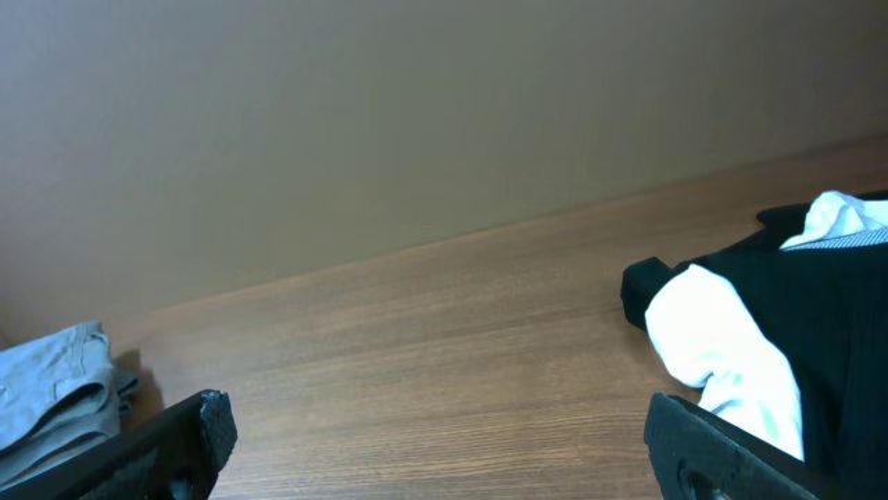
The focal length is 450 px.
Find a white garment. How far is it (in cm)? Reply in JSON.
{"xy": [719, 356], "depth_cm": 27.5}
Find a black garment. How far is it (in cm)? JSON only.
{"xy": [812, 292], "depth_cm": 31.0}
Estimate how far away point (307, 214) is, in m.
0.651
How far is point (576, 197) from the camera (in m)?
0.596
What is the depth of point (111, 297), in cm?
77.8
